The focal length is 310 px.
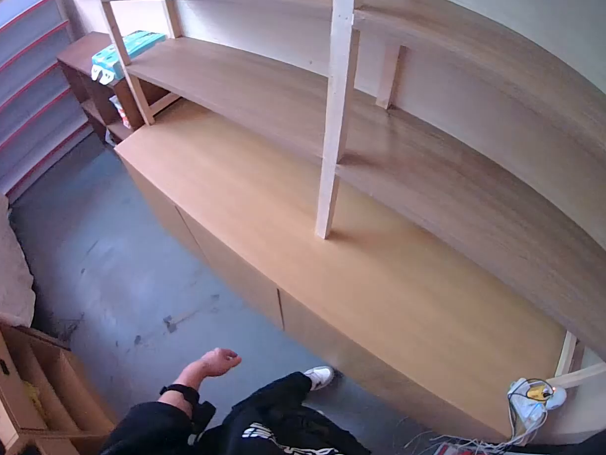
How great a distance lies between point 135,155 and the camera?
1.174m

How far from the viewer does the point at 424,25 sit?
1.129 feet

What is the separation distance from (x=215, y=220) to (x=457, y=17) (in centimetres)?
89.4

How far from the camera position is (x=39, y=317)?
50.91 inches

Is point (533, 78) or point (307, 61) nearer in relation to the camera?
point (533, 78)

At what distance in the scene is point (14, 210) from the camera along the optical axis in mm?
1961

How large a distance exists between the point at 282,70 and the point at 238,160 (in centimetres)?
37.7

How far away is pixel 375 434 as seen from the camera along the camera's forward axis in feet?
4.471

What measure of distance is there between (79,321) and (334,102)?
1.947m

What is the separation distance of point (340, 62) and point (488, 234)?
1.508ft

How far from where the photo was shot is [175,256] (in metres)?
1.901

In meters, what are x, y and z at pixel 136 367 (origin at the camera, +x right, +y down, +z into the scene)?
(-0.915, 0.806, 1.400)

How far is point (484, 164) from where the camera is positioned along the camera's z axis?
67.9cm

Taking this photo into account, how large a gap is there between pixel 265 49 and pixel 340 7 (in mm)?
635

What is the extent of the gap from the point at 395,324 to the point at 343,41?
28.11 inches

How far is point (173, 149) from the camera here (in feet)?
3.859

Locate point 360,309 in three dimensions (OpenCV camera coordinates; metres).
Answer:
(0.162, 0.229, 0.822)

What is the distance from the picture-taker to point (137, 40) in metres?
1.102

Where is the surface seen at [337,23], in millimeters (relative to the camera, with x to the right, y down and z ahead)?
(60, -307, 385)
